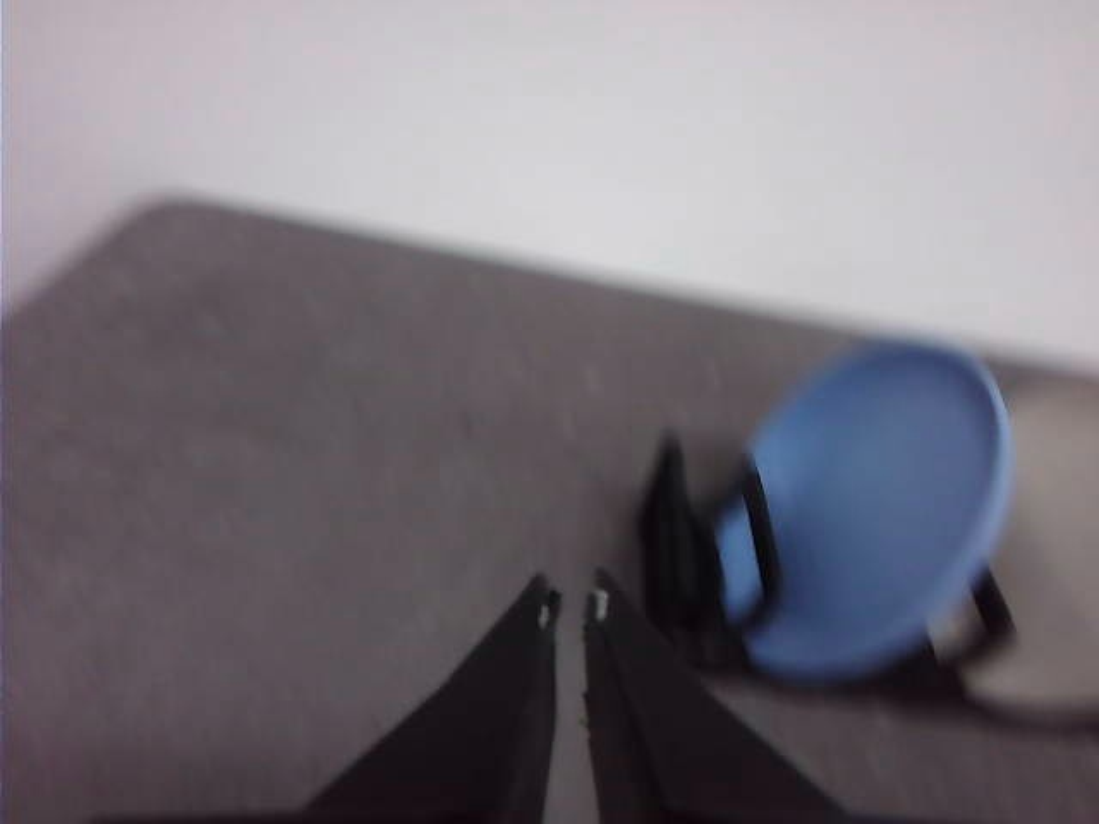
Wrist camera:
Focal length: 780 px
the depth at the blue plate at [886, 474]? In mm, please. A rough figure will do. 437 millimetres
